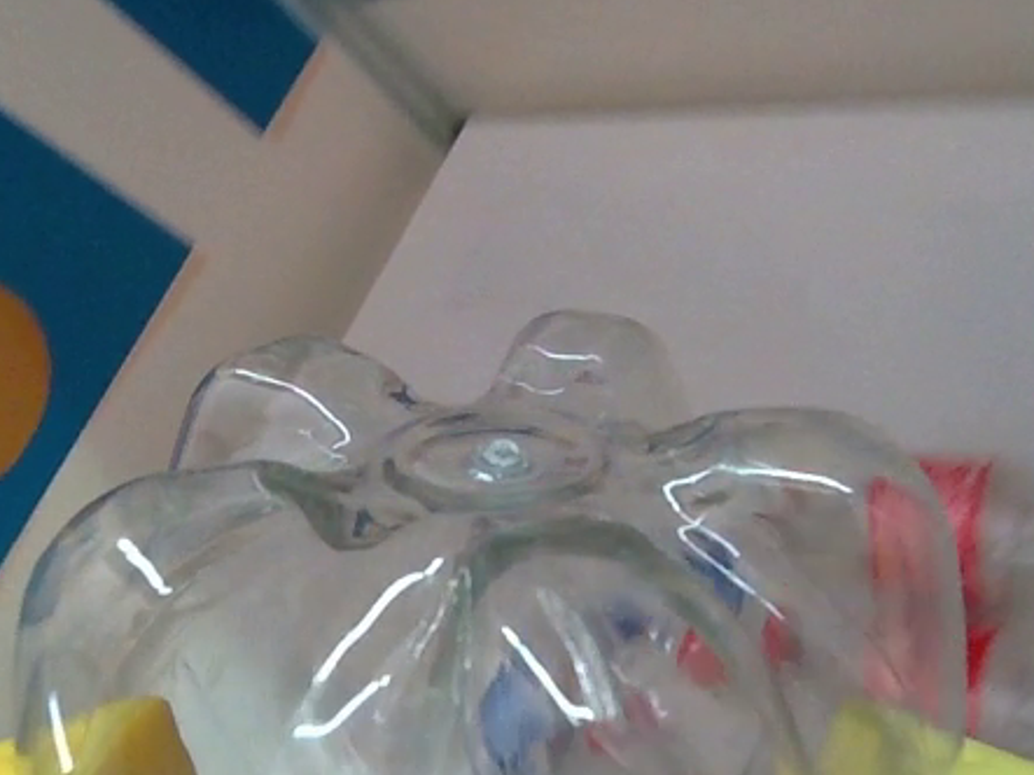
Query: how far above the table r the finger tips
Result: 13.7 in.
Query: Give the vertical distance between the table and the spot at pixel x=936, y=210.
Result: 0.0 in.
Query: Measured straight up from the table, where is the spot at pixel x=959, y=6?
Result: 2.2 in.
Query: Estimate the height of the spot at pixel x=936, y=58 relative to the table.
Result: 0.9 in.
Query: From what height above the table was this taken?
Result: 16.9 in.
